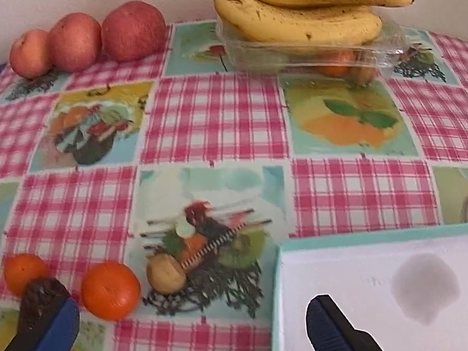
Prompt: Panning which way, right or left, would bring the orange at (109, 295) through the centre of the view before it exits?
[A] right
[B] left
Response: [B]

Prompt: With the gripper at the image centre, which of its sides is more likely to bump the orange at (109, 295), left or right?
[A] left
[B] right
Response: [A]

